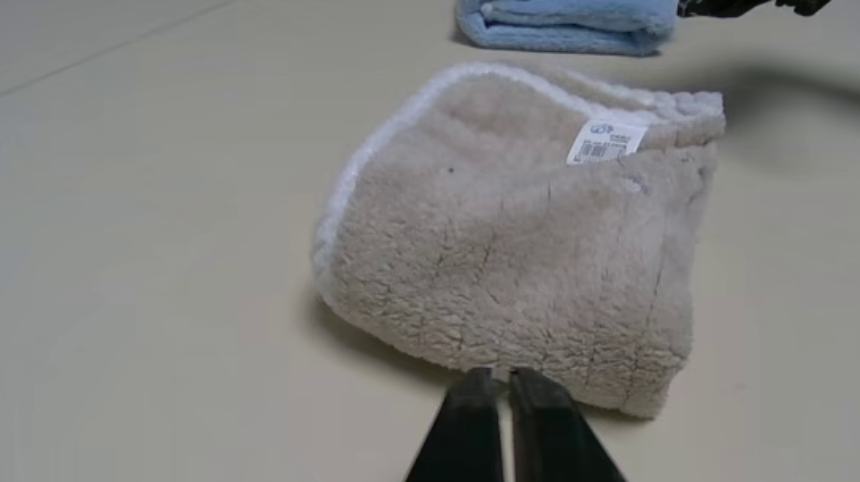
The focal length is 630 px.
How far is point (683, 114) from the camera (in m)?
0.25
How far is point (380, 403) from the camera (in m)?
0.20
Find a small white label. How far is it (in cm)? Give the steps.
Pixel: (602, 141)
Opposite edges: (575, 141), (640, 141)
Span in the image = 640 − 575 = 65 px
Real span ≈ 2.6 cm
Depth = focal length × real span / span in the image = 630 × 2.6 / 65 = 25.2 cm
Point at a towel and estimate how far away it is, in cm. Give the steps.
Pixel: (492, 237)
Opposite edges: (329, 203), (692, 257)
Span in the image = √((692 − 329)² + (257 − 203)²) = 367 px
Real span ≈ 12.0 cm
Depth = focal length × real span / span in the image = 630 × 12.0 / 367 = 20.6 cm
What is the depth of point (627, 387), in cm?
19.5
